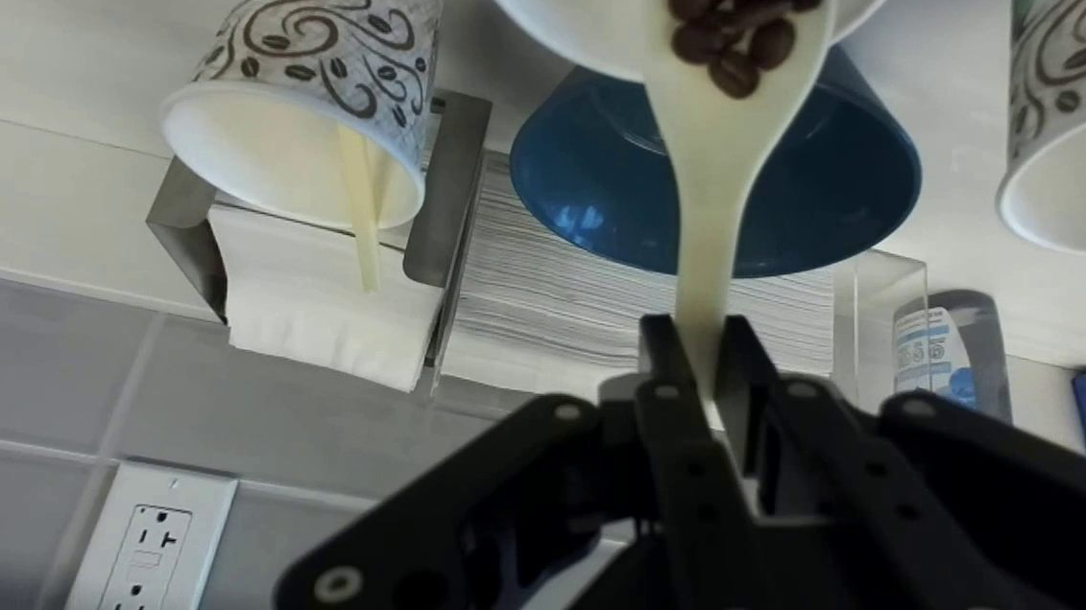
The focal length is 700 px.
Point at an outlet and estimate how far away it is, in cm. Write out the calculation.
Position in the image: (150, 546)
Endpoints: (95, 527), (213, 564)
Span in pixels = sqrt((213 - 95)^2 + (564 - 527)^2) = 124 px
Real span ≈ 7.1 cm
Depth = focal length * real span / span in pixels = 700 * 7.1 / 124 = 40.1 cm
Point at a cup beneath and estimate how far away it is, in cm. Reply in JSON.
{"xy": [596, 186], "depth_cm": 37.3}
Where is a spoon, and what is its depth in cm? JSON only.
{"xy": [711, 207], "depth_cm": 15.9}
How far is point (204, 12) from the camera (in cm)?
35.4
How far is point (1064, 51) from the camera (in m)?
0.18
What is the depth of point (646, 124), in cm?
37.1
